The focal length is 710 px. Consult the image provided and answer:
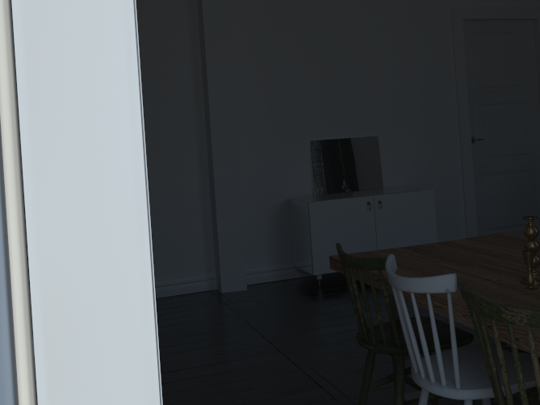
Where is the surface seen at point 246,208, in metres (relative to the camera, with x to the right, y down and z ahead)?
(-0.21, 0.05, 6.41)

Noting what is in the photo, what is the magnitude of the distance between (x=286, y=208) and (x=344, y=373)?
271 cm

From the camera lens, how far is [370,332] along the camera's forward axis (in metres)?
2.95

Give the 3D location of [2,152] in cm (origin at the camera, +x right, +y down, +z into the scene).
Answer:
(-11, -2, 31)

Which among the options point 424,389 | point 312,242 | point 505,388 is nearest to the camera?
point 505,388

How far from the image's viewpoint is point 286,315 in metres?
5.29

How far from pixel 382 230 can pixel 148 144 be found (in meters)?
2.15

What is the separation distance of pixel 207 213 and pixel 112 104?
6.04 metres

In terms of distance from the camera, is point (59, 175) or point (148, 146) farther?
point (148, 146)

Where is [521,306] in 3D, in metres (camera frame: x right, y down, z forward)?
(0.82, 0.34, 2.32)

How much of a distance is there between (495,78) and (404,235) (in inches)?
83.6

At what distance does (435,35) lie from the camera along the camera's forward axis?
270 inches

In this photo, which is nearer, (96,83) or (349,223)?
(96,83)

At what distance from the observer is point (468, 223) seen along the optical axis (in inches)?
278

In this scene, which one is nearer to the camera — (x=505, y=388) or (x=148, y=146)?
(x=505, y=388)

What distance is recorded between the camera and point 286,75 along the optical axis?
643cm

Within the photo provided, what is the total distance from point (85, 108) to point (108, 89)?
0.04 ft

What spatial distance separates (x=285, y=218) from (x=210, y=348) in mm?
2100

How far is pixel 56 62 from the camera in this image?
0.93ft

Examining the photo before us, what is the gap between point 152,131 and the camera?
6117mm

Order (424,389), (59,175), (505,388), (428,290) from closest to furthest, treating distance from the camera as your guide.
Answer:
(59,175) → (505,388) → (428,290) → (424,389)

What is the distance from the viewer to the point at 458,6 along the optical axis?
22.7ft

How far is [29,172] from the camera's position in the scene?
0.28 metres
